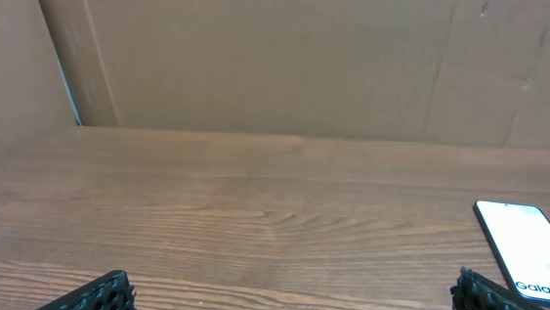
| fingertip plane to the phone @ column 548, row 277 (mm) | 159 |
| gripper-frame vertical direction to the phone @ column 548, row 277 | down |
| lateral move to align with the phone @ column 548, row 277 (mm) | right by 254 |
